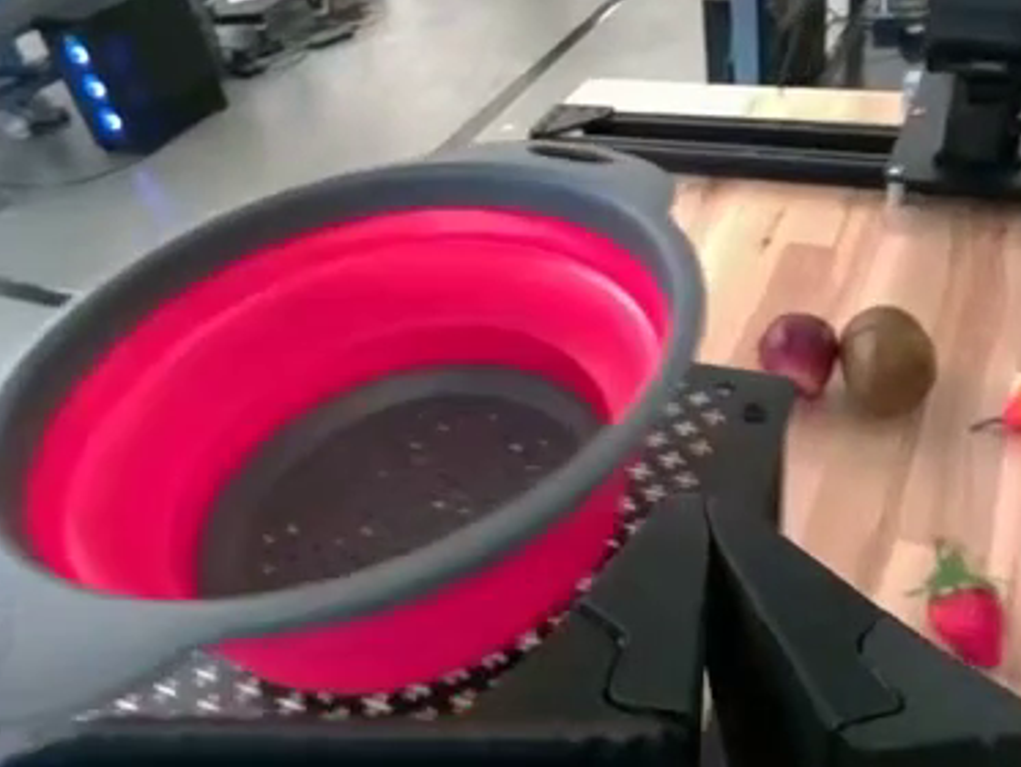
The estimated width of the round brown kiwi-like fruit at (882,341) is 5 centimetres.
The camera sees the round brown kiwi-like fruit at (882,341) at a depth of 49 centimetres.
